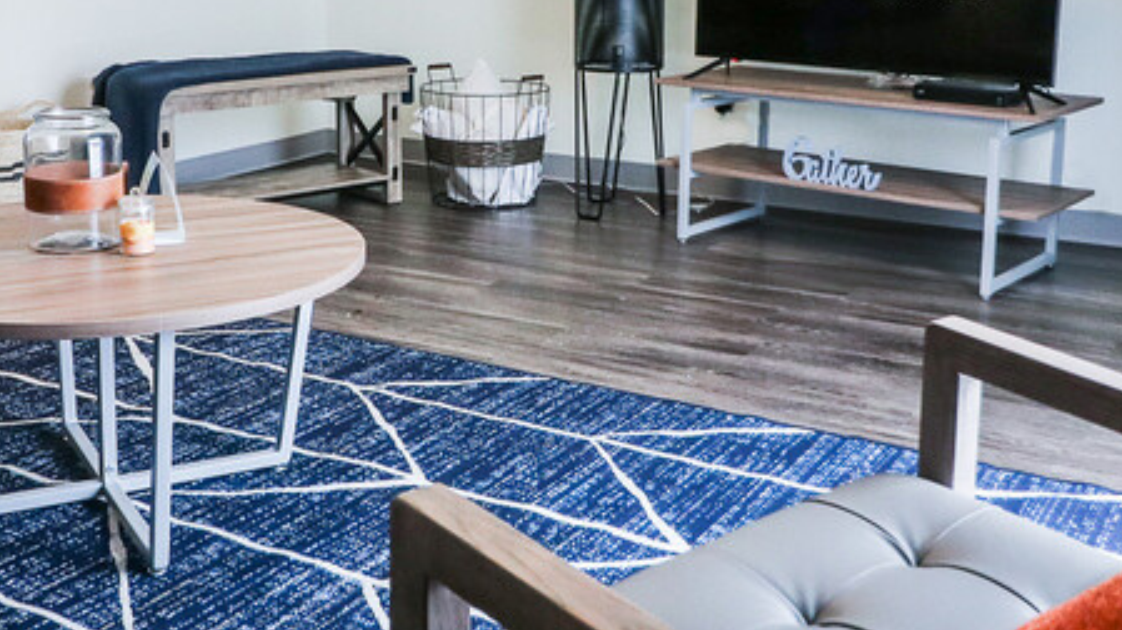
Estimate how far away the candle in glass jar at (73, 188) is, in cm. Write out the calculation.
Edge pixels: (23, 190), (123, 190)
Physical size ~ 17.1 cm
Size in the image = 123 - 23 = 100 px
Focal length ~ 1430 px
Distance = focal length * physical size / size in the image = 1430 * 17.1 / 100 = 244.5 cm
